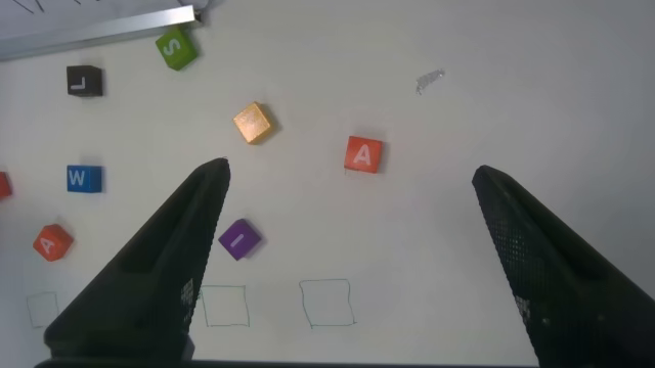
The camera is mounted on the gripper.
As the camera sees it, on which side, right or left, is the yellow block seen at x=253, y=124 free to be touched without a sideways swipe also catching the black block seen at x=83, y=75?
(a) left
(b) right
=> b
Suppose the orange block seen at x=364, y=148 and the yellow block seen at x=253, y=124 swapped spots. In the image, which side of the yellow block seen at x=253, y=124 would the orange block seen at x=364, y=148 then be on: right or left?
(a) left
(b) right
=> a
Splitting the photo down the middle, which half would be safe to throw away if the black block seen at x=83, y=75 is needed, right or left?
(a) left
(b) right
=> b
